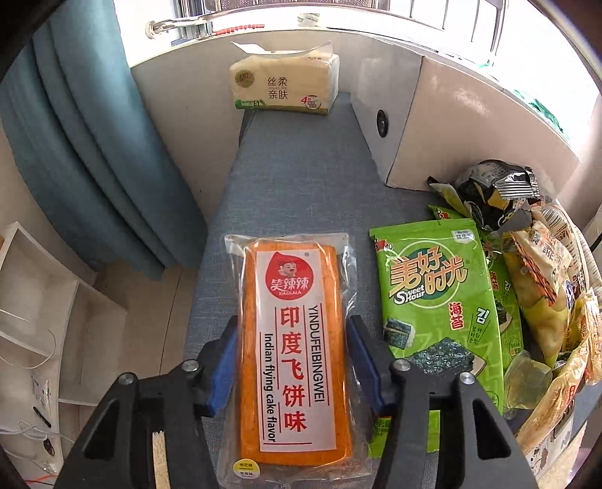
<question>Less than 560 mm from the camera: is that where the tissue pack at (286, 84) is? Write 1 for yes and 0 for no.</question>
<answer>1</answer>
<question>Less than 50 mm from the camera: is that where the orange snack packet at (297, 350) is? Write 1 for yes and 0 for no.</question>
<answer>0</answer>
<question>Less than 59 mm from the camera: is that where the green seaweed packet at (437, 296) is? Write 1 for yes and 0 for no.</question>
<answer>0</answer>
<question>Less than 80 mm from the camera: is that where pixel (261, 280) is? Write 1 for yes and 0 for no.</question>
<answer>0</answer>
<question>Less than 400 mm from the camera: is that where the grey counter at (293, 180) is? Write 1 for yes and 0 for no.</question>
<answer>1</answer>
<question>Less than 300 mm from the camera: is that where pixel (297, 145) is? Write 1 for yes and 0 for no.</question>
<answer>1</answer>
